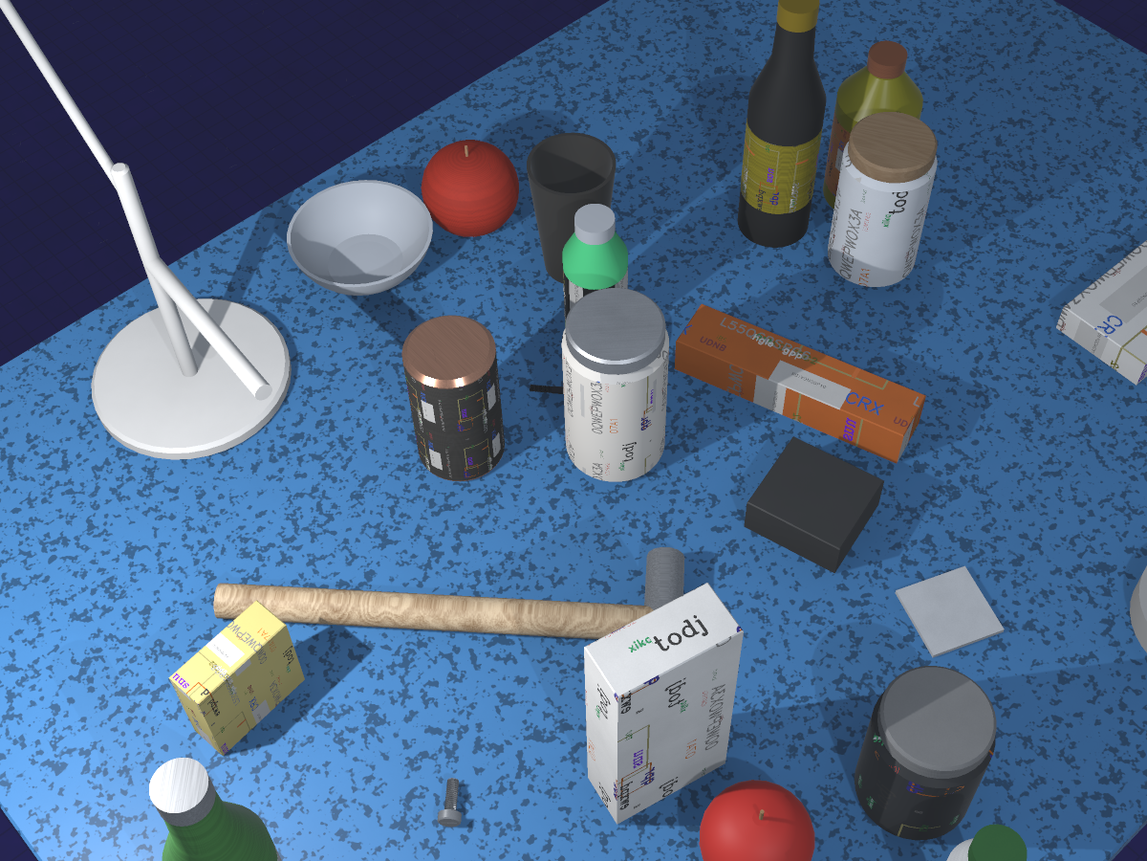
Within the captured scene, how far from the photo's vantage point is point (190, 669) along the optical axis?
3.285 feet

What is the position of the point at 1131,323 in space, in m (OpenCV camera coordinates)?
(0.435, -0.083, 1.220)

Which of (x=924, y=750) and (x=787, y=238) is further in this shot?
(x=787, y=238)

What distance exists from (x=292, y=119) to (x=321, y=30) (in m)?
0.227

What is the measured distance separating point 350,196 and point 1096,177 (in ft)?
2.102

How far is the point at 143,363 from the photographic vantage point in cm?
123.4

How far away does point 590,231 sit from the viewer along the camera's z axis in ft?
3.782

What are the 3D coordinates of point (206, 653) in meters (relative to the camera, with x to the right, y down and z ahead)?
(-0.236, 0.144, 1.007)

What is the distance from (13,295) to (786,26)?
5.293 ft

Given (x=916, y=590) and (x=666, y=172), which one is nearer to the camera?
(x=916, y=590)

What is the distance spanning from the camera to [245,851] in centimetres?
84.5

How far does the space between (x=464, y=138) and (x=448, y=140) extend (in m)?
0.014

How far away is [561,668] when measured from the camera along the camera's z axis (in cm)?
108.4

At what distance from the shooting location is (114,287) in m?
2.405

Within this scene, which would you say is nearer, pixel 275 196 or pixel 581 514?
pixel 581 514

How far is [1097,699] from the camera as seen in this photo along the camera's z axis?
1062mm

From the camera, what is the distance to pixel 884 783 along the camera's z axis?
0.962 metres
